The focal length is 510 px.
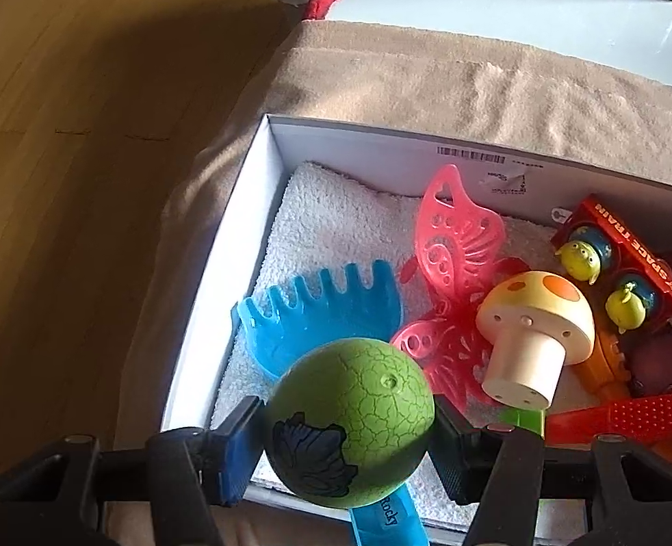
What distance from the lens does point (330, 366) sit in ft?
0.401

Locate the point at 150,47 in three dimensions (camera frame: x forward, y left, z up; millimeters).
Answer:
(903, 374, 456)

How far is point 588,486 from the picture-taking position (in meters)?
0.081

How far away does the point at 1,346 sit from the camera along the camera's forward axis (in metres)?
0.707

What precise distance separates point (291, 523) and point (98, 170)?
723 mm

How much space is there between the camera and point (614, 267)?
25.9cm

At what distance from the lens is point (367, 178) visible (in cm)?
31.1

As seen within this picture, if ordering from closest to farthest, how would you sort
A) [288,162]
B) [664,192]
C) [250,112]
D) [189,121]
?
[664,192], [288,162], [250,112], [189,121]

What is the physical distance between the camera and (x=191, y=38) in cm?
89.2

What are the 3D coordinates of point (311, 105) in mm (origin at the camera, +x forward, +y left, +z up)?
(413, 21, 141)

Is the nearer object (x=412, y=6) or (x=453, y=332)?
(x=453, y=332)

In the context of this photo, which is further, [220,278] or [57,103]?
[57,103]

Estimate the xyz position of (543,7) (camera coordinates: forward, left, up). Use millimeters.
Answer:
(454, -219, 285)

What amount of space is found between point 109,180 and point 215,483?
0.807 m

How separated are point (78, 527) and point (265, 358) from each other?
0.213 metres

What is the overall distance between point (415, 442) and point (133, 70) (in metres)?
0.975

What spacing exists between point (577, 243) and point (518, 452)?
0.208 metres

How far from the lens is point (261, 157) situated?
0.937 ft

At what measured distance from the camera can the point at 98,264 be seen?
0.732 meters

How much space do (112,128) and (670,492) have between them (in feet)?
3.099

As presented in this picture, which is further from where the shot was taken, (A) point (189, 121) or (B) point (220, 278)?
(A) point (189, 121)

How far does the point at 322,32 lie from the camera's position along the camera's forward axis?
46.1 centimetres

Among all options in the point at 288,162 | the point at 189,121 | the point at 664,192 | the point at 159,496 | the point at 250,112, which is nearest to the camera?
the point at 159,496
